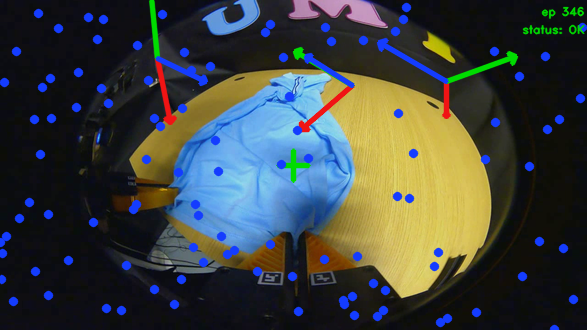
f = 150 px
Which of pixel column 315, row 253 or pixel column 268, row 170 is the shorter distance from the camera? pixel column 315, row 253
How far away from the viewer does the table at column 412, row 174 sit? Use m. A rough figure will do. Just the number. 0.17
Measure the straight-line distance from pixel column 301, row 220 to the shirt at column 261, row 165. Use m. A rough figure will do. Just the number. 0.09
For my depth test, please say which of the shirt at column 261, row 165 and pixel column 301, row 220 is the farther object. shirt at column 261, row 165
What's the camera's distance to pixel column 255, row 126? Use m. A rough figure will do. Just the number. 0.25
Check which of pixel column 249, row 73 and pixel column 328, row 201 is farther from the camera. pixel column 249, row 73
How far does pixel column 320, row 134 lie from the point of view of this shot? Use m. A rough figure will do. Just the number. 0.22
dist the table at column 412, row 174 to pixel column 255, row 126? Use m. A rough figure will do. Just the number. 0.28
